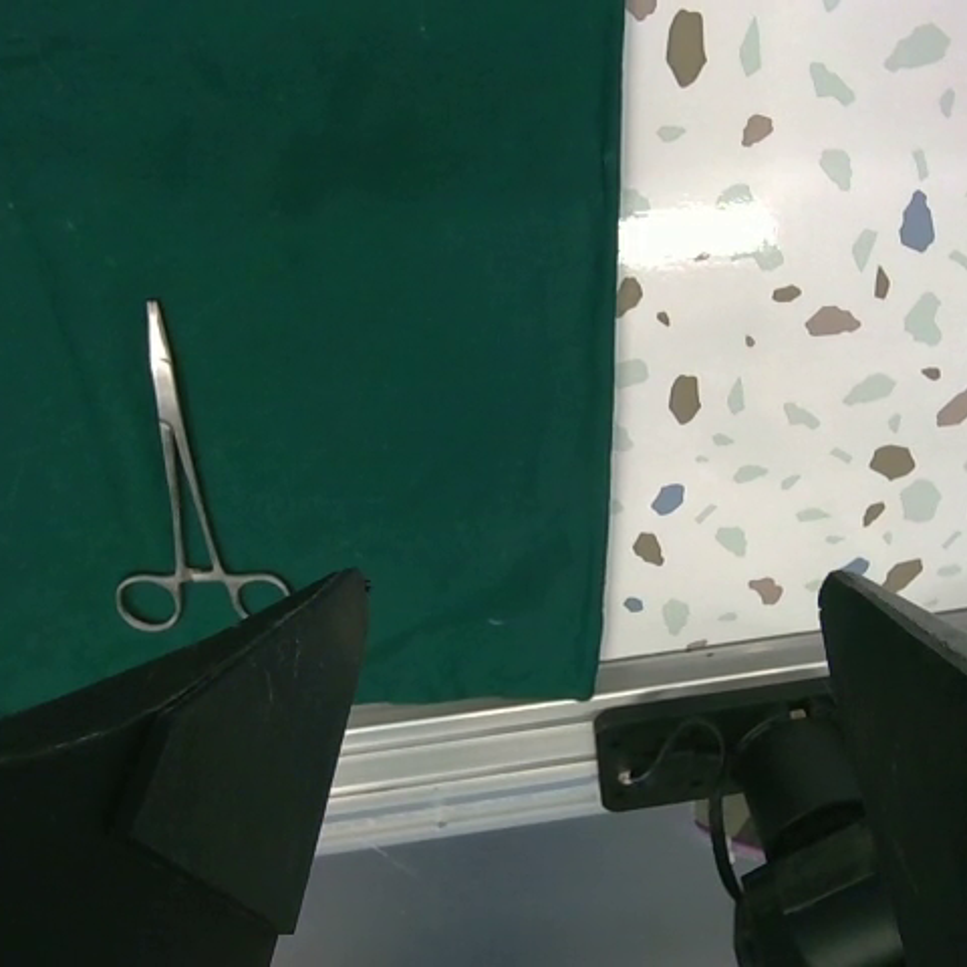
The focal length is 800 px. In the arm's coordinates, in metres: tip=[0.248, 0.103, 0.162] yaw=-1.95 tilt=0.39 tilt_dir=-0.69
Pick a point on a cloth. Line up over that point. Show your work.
Cloth: pixel (363, 196)
Going straight down, the gripper lands at: (543, 338)
Error right in the picture ≈ -0.055 m
Error up in the picture ≈ 0.049 m
Picture right, in the arm's axes = (cos(yaw), sin(yaw)) = (cos(-1.95), sin(-1.95)) = (-0.370, -0.929)
Picture up, in the arm's axes = (-sin(yaw), cos(yaw)) = (0.929, -0.370)
Move = error right × picture right + error up × picture up = -0.055 × (-0.370, -0.929) + 0.049 × (0.929, -0.370) = (0.066, 0.033) m
Goal = tip + move = (0.248, 0.103) + (0.066, 0.033) = (0.314, 0.136) m
Distance to move = √(0.066² + 0.033²) = 0.074 m
Lined up before the move (within 0.02 m)? 0.074 ≥ 0.02, so no
